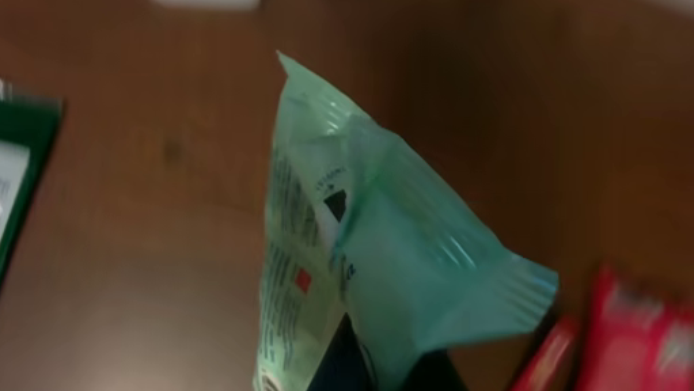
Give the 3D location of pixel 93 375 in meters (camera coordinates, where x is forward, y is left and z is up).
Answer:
(0.340, 0.187, -0.133)

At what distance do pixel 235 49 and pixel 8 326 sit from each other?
0.266 metres

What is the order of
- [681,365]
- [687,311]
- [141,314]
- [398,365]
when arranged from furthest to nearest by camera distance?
[687,311] > [681,365] > [141,314] > [398,365]

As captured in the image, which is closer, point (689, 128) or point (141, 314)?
point (141, 314)

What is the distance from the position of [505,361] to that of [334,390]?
38.4cm

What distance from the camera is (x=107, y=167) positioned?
1.153 feet

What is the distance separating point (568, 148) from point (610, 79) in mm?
95

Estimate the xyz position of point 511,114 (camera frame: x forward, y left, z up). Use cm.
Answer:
(41.6, -16.0, 7.9)

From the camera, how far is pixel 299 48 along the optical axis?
1.263ft

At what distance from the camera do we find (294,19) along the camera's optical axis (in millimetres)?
386

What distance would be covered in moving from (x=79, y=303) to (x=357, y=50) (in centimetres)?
30.1

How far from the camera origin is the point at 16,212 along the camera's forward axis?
32.9cm

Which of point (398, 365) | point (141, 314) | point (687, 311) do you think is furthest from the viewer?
point (687, 311)

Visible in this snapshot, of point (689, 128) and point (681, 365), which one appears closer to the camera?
point (681, 365)

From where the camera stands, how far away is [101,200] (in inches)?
13.74

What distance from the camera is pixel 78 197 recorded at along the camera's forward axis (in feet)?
1.137

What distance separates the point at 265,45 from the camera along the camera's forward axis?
38.0 centimetres

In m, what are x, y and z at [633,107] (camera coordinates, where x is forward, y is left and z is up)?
(0.442, -0.304, 0.093)

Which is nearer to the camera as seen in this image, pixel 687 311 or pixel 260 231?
pixel 260 231

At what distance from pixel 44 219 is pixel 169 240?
8.9cm

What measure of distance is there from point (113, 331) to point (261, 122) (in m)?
0.196

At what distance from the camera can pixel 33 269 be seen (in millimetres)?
338

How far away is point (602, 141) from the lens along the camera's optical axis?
0.432m
